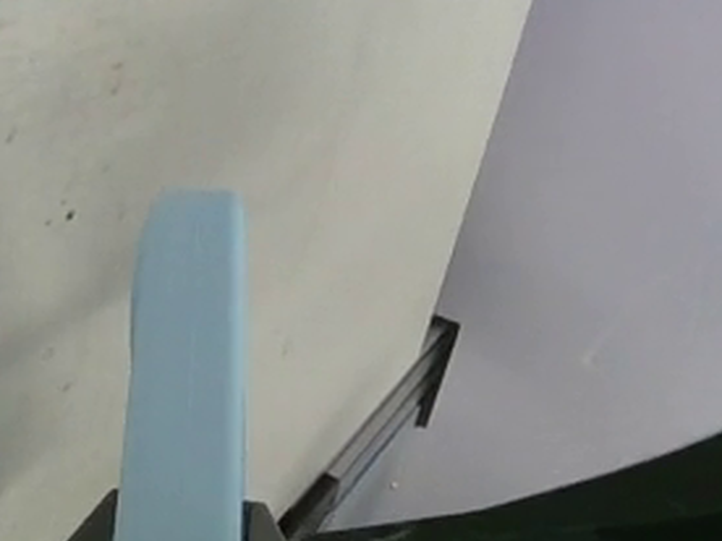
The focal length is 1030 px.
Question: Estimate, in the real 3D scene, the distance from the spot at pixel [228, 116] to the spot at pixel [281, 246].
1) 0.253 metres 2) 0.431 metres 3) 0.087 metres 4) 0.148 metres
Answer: 3

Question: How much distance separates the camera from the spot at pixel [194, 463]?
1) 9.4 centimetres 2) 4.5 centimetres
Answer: 1

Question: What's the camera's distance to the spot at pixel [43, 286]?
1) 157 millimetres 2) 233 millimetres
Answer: 2

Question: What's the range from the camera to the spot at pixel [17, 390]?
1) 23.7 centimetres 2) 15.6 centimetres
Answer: 1

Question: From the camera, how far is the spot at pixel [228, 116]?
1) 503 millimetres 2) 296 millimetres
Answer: 2

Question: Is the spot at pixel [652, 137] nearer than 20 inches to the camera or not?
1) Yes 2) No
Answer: 2

